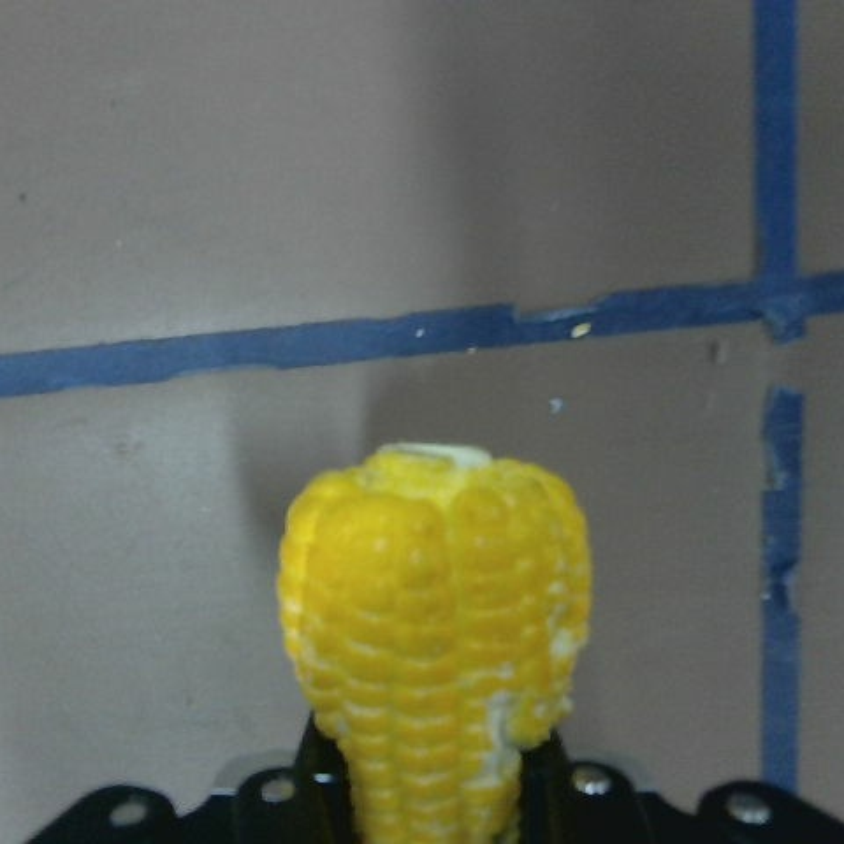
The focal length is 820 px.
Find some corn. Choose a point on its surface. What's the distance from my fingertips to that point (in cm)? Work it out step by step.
Where the fingertips would meet: at (419, 717), depth: about 16.0 cm
Corn: at (435, 575), depth: about 11.5 cm
Ahead = object depth - fingertip depth = 11.5 - 16.0 = -4.5 cm
Right of the fingertips: about -0.1 cm
Down from the fingertips: about -3.6 cm
Total distance = sqrt(ahead^2 + right^2 + down^2) = sqrt((-4.5)^2 + (-0.1)^2 + (-3.6)^2) = 5.8 cm
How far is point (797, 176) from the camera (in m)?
0.185
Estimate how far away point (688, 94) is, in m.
0.182
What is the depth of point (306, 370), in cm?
19.2
